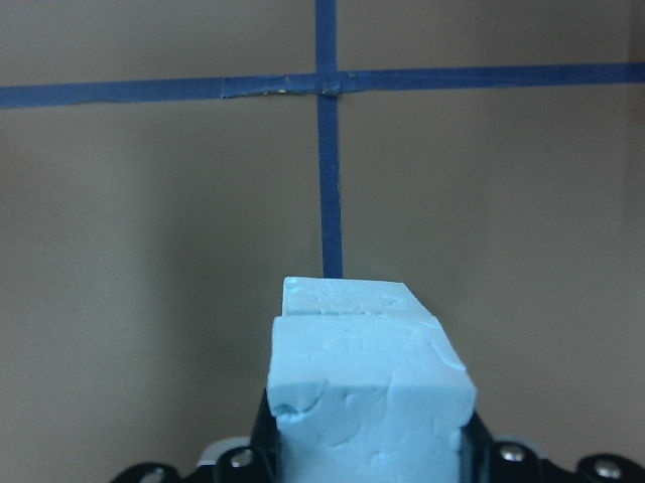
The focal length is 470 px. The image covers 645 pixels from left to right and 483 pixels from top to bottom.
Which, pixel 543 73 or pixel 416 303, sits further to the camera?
pixel 543 73

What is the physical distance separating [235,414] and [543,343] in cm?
16.9

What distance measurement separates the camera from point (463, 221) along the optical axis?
237mm

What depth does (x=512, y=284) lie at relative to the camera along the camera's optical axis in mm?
244

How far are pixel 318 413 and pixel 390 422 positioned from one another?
2.0cm

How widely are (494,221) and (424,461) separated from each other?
142 millimetres

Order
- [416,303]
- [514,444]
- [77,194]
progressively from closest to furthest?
[514,444]
[416,303]
[77,194]

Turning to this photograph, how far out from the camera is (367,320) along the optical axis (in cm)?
16.5

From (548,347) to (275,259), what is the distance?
153mm

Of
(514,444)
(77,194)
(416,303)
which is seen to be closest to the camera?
(514,444)

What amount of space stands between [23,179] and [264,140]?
4.60 inches

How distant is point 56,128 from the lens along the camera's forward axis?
0.220m

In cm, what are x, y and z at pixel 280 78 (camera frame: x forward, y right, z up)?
(22.2, -2.1, 7.8)

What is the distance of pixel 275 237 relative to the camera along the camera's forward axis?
9.20 inches

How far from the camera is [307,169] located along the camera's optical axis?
0.752ft

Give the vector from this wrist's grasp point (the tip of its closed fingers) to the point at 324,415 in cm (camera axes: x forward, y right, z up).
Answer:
(-3.3, -1.3, 1.1)

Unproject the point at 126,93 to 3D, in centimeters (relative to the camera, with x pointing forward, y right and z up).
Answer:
(22.0, -9.3, 7.1)

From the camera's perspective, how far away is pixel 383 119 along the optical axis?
0.745ft

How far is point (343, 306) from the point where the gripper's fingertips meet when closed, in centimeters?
4.2

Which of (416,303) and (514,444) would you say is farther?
(416,303)

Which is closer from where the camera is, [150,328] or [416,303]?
[416,303]

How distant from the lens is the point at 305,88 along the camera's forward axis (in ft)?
0.732

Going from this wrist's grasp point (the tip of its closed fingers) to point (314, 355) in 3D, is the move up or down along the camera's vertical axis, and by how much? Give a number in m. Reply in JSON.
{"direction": "up", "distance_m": 0.024}

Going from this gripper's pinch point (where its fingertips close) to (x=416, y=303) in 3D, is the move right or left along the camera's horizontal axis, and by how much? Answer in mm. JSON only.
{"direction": "right", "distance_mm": 28}

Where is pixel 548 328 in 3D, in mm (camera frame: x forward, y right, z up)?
(249, 119, -45)

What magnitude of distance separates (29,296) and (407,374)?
19.8cm

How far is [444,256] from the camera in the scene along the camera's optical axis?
239 millimetres
